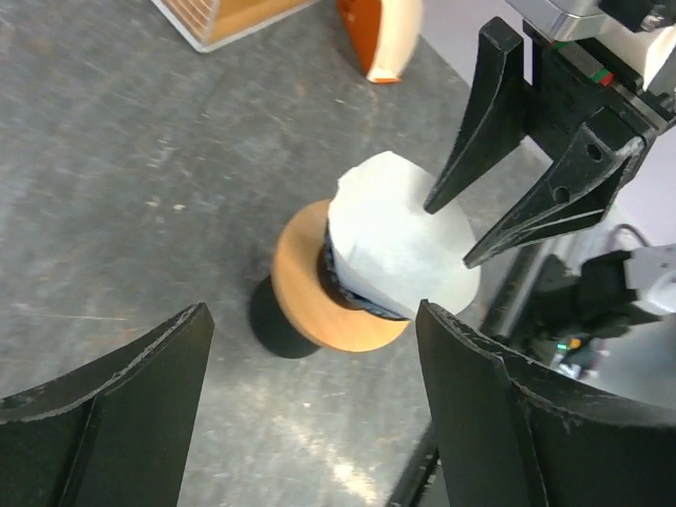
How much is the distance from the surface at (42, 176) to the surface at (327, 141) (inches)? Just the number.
12.4
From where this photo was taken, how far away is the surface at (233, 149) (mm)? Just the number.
503
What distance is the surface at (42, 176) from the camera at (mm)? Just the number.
402
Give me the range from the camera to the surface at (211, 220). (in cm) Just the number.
46.4
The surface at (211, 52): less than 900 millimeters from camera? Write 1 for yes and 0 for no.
1
